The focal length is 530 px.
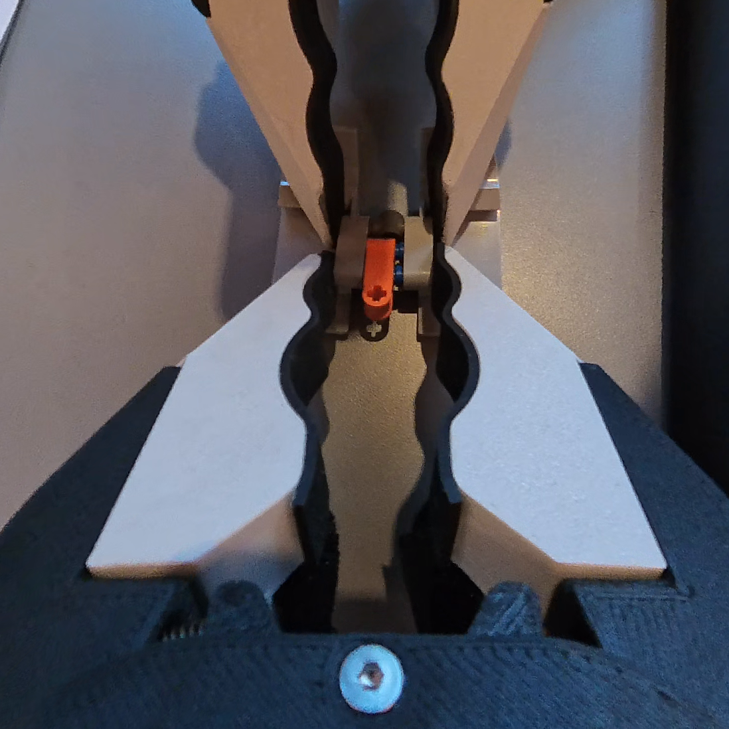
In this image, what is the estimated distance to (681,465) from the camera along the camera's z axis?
7.5 centimetres

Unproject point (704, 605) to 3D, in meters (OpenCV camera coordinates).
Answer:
(0.038, 0.026, 0.061)

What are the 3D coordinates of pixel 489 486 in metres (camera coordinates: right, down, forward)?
(0.017, 0.016, 0.074)

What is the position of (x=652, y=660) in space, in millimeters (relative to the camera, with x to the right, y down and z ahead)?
(30, 30, 57)

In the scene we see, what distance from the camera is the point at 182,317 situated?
0.521 feet

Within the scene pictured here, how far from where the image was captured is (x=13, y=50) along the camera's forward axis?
18.1cm

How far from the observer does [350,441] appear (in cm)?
14.8

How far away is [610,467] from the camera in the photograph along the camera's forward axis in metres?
0.08

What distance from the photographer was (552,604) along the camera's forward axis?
0.07m

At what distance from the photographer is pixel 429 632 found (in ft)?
0.46

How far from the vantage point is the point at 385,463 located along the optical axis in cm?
14.6

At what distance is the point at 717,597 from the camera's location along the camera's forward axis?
2.42 inches
